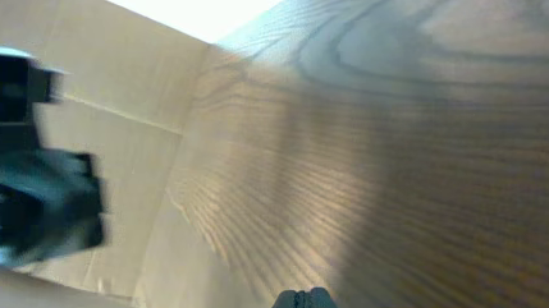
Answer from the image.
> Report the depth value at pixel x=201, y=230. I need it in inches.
23.8 inches
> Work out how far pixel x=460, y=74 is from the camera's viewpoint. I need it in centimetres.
23.4 centimetres
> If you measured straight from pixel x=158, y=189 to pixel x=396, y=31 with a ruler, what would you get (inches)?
29.3 inches
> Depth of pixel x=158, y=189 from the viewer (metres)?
0.940 metres
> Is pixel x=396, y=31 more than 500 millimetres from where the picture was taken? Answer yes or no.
No
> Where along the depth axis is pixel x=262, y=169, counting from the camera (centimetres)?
46.1 centimetres
